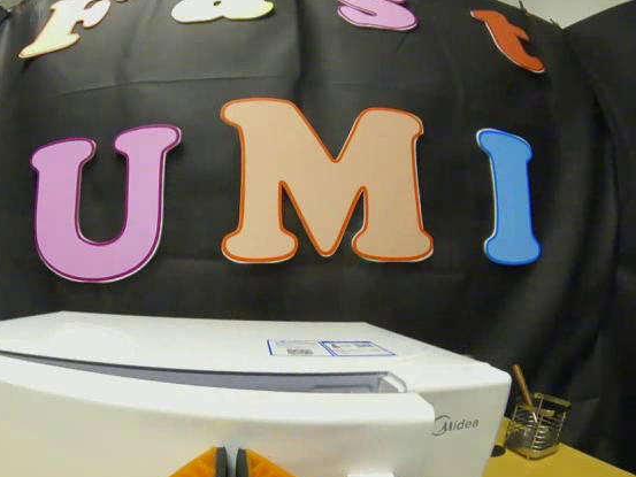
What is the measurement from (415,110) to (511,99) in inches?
11.11

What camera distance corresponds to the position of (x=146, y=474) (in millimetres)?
109

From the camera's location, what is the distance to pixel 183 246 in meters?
0.52

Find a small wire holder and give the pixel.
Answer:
(537, 427)

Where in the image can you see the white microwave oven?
(197, 422)

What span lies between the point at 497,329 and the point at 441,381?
1.724 feet

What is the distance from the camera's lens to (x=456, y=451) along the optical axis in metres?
0.16

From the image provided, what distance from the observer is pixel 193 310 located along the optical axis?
1.666 ft

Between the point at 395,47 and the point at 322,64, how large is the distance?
0.591ft

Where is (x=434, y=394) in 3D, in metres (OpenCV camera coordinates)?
(0.061, 0.083, 0.161)

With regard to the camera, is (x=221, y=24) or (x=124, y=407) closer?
(x=124, y=407)

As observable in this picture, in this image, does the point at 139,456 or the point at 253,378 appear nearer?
the point at 139,456

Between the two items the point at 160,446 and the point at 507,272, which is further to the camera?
the point at 507,272

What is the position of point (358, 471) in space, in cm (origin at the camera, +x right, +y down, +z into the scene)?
(2.3, 10.7, 12.4)

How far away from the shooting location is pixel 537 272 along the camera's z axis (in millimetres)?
630

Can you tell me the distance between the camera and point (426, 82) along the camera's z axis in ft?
2.10

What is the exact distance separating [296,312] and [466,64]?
69.1cm

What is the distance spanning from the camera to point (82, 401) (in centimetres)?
11.1

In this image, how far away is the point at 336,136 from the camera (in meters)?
0.57
